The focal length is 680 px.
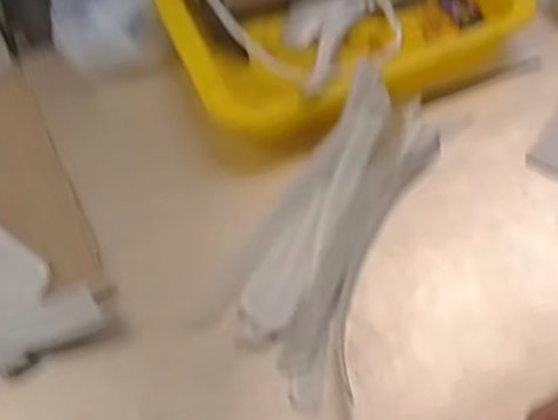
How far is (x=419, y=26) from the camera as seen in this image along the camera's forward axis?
1.700ft

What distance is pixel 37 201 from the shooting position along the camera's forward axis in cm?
46.6

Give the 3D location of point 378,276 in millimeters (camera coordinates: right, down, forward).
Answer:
(62, 40, 413)

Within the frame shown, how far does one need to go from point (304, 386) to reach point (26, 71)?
31.5 cm

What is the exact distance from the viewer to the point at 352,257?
1.372ft

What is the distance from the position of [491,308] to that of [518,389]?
50 mm

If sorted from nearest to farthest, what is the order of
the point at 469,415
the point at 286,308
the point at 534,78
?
the point at 469,415 → the point at 286,308 → the point at 534,78

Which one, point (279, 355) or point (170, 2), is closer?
point (279, 355)

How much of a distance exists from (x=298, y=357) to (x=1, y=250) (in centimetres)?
19.6

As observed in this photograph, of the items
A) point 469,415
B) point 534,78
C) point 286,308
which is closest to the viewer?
point 469,415

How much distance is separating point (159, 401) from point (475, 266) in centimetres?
20.0

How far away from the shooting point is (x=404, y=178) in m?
0.445

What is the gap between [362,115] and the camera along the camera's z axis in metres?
0.443

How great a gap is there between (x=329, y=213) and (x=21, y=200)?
0.200m

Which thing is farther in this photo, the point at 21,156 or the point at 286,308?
the point at 21,156

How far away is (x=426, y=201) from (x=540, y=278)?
8.7cm

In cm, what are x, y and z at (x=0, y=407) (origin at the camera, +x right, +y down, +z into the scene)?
(-15.1, 10.8, 40.5)

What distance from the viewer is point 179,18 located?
49.8cm

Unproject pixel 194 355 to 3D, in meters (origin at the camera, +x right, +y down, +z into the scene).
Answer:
(-0.047, 0.083, 0.406)

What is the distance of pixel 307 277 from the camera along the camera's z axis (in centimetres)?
41.3

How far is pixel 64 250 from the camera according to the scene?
1.459 feet

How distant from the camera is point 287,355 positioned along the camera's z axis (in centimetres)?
39.5
